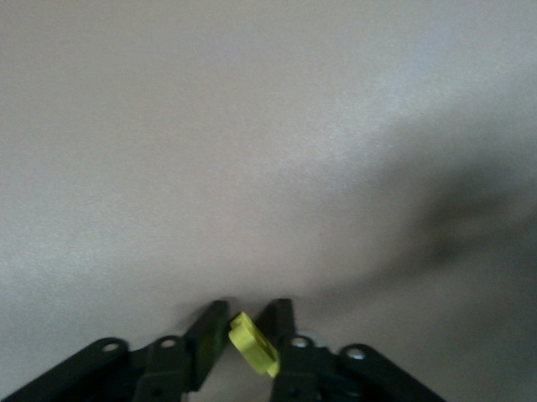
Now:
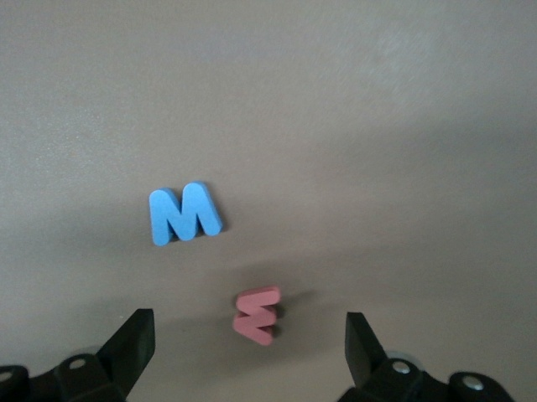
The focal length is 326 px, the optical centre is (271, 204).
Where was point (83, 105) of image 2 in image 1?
out of view
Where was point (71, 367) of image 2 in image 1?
on the gripper
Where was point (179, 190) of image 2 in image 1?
out of view
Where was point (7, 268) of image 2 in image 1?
out of view
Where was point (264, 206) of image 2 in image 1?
out of view
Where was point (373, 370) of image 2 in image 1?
on the gripper
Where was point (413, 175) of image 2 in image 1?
out of view
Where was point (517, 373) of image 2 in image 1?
out of view
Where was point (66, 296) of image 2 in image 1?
out of view
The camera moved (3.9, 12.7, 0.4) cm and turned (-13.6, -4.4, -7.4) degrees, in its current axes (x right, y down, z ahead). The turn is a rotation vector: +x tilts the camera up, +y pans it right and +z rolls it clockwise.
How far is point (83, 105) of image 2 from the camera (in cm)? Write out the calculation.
Same point in image 1: out of view, so can't triangulate
Depth by eye ≈ 17.2 cm
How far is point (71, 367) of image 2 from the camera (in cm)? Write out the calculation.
Same point in image 1: it moves with the camera, so can't triangulate
Depth by eye ≈ 10.2 cm
